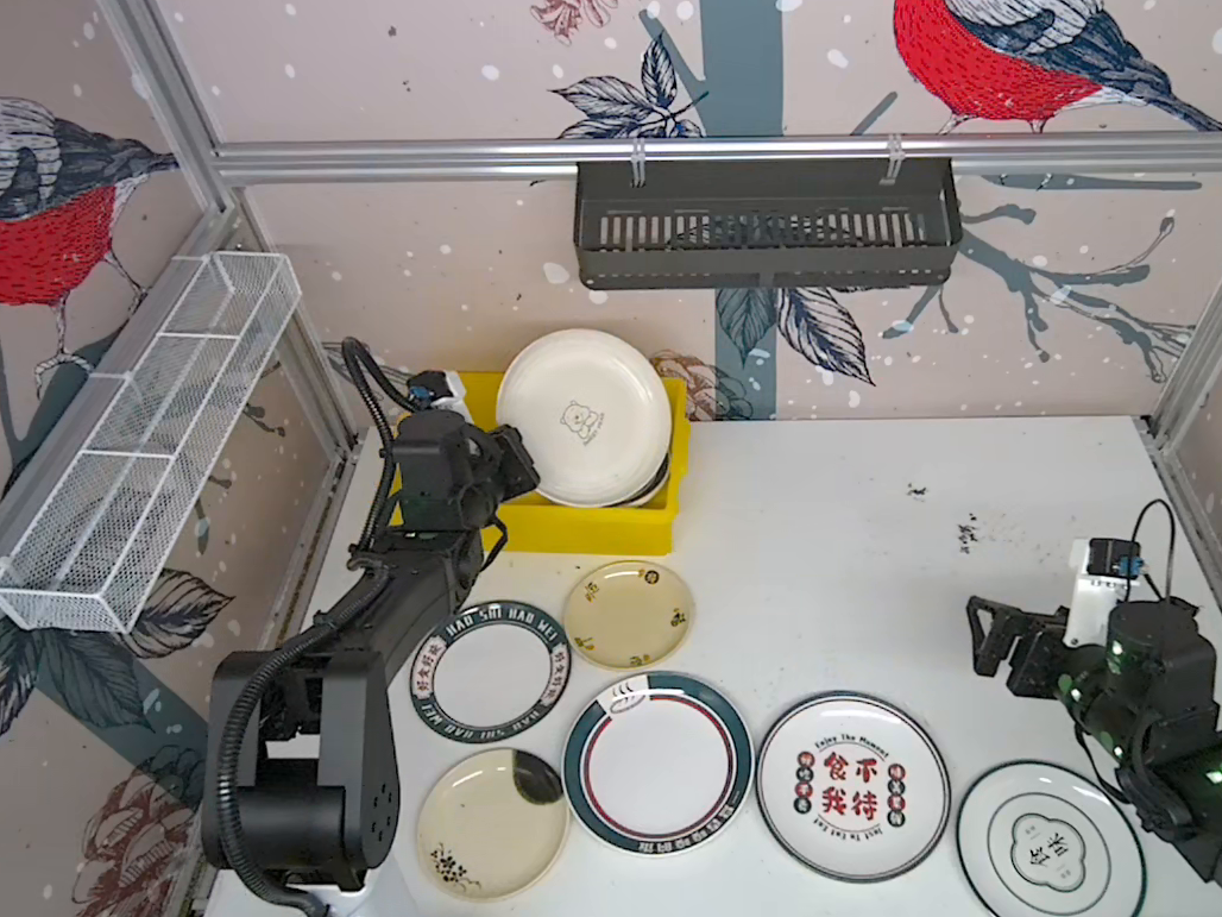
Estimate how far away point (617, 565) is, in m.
1.076
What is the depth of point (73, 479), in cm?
71.4
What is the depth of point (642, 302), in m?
1.146
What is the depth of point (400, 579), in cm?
63.9
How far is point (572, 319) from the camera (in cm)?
113.5
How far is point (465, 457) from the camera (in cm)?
76.2
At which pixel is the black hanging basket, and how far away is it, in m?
(769, 224), 1.086 m
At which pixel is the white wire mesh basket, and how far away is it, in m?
(162, 415), 0.827 m
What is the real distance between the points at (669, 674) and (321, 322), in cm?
66.9
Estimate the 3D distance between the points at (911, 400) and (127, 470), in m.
0.952
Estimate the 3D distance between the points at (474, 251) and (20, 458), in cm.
53.7
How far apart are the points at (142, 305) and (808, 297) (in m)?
0.762
